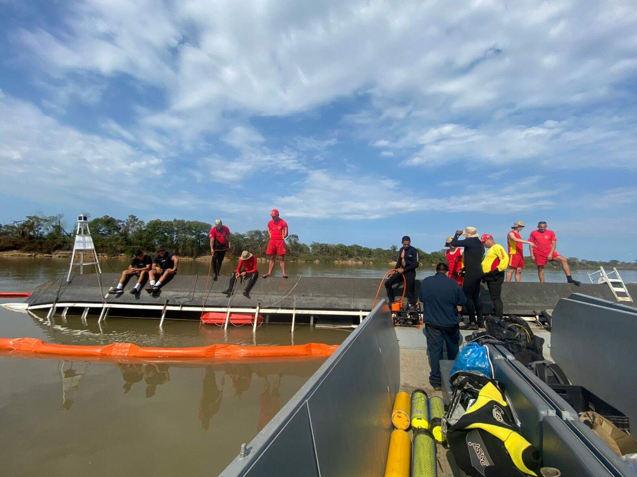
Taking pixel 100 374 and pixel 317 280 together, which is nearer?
pixel 100 374

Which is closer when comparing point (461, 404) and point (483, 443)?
point (483, 443)

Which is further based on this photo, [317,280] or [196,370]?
[317,280]

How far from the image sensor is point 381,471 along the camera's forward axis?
2549 mm

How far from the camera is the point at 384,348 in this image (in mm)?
3707

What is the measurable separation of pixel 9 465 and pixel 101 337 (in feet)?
16.8

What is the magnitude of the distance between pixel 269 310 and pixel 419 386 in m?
5.11

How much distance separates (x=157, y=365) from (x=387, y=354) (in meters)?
4.30

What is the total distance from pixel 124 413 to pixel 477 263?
6.00m

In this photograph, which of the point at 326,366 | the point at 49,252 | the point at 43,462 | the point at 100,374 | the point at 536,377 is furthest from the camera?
the point at 49,252

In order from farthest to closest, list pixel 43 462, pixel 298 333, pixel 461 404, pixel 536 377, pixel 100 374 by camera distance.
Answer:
1. pixel 298 333
2. pixel 100 374
3. pixel 43 462
4. pixel 461 404
5. pixel 536 377

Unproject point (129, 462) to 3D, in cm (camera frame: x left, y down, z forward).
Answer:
(187, 222, 330)

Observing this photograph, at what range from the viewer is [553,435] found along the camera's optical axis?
1712mm

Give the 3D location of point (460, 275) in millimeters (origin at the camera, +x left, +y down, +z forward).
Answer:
(-3316, 861, 7809)

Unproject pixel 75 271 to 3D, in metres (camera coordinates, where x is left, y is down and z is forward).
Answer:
(13.30, 1.84, 18.27)

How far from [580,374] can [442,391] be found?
1.45 m

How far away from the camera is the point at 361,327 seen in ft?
9.18

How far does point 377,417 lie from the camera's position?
2.72 metres

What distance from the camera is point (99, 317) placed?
32.0ft

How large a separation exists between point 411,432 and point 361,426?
52.3 inches

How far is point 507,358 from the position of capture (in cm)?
283

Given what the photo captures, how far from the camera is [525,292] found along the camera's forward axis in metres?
8.16

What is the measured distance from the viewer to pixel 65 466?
3244mm
